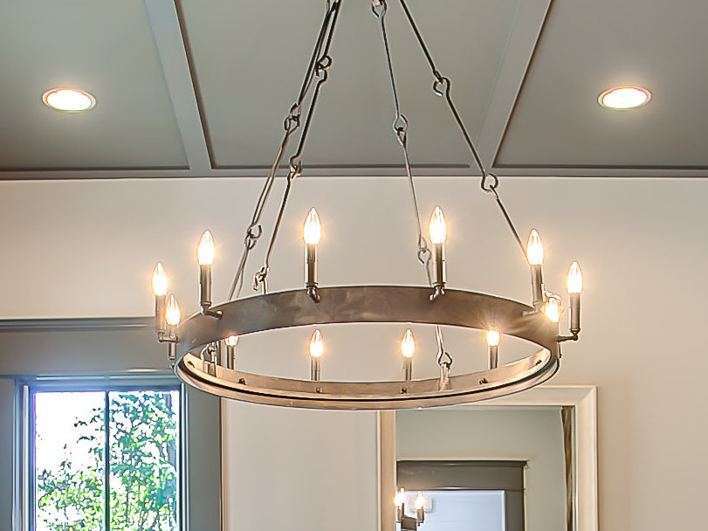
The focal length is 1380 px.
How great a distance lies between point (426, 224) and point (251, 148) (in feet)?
1.89

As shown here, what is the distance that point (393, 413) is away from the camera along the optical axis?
4176 millimetres

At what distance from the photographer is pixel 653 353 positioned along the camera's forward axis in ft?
13.1

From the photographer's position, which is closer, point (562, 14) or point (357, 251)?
point (562, 14)

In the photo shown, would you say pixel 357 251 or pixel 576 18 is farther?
pixel 357 251

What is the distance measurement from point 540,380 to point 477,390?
145 mm

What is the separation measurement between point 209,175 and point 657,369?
142 cm

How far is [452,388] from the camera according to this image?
2.57 meters

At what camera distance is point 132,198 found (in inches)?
159

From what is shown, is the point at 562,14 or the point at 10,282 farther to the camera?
the point at 10,282

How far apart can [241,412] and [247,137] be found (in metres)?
0.80

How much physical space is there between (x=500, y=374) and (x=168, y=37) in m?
1.17

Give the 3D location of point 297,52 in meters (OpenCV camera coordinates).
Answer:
(-0.13, -0.49, 3.21)

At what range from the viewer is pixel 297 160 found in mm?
2473

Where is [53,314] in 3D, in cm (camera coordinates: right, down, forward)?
(-87, 14, 398)

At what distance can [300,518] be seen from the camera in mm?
3907

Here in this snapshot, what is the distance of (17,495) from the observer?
3.90 meters

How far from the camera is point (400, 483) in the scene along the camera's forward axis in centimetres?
630

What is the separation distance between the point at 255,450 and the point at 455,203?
93cm

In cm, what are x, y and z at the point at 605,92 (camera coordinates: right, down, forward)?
(63, -43, 347)

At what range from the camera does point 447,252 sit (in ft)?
13.1
